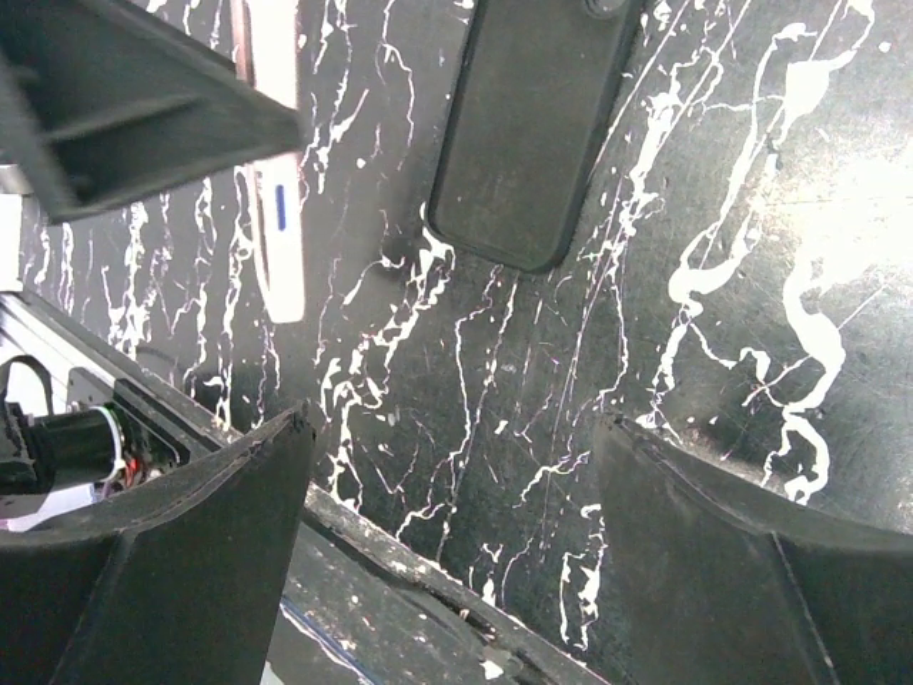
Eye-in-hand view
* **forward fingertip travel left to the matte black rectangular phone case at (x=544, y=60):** 17 centimetres
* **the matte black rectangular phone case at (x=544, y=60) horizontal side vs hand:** Right
